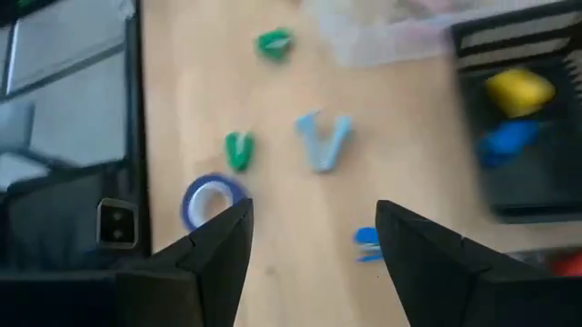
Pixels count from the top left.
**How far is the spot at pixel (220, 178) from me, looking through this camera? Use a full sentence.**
In camera coordinates, the spot at pixel (220, 178) has a depth of 28.1 cm.

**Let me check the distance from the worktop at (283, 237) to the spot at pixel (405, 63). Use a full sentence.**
The distance separating the worktop at (283, 237) and the spot at pixel (405, 63) is roughly 20.7 cm.

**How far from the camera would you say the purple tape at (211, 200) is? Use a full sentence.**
The purple tape at (211, 200) appears at a camera distance of 30.0 cm.

